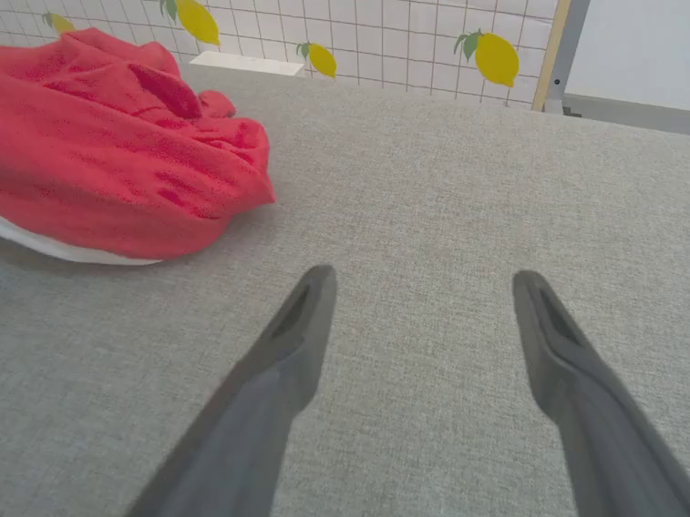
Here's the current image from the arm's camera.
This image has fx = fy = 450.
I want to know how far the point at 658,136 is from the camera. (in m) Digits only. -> 0.307
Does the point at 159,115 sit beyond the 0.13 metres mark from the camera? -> yep
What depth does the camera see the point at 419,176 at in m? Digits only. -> 0.268
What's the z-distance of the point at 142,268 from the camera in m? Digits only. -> 0.224
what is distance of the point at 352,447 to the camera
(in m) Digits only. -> 0.163
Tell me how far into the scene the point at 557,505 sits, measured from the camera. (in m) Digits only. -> 0.143
